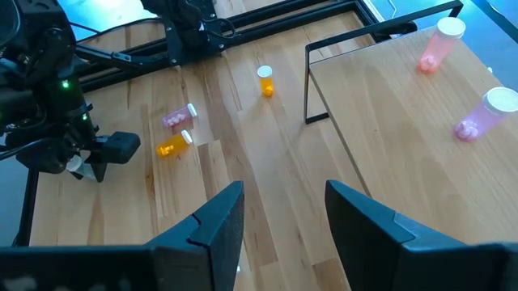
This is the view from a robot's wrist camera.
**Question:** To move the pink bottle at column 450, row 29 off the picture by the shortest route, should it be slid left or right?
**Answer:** right

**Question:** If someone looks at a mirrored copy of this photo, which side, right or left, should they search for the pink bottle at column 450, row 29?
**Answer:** left

